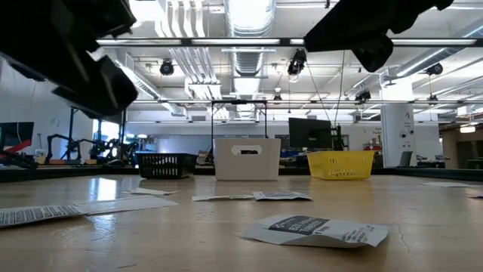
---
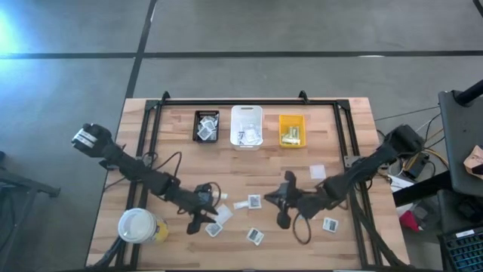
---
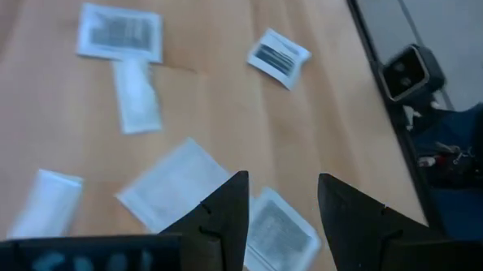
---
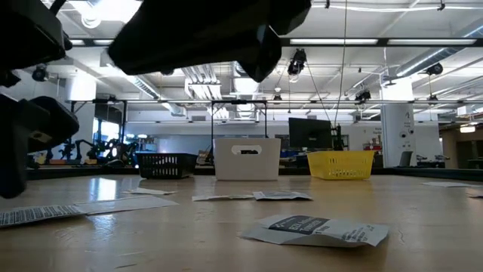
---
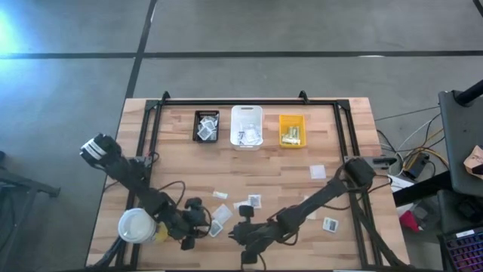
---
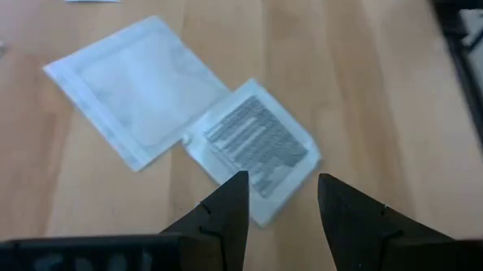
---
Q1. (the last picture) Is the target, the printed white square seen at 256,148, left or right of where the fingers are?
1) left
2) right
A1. 1

